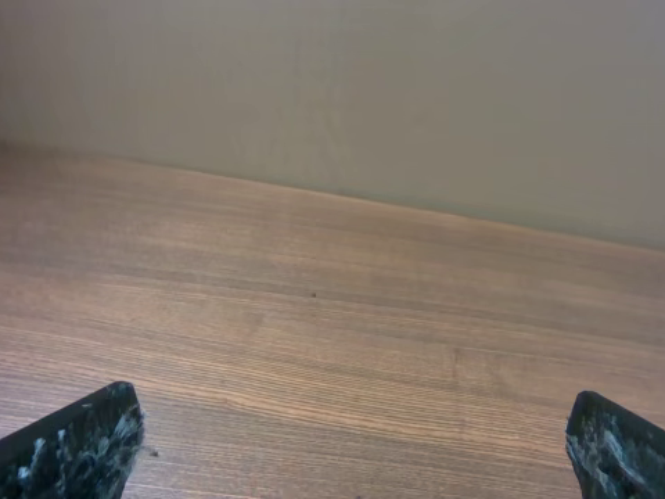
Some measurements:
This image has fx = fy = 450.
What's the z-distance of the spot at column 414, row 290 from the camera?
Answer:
44.8 cm
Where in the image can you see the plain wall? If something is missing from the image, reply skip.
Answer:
column 401, row 96
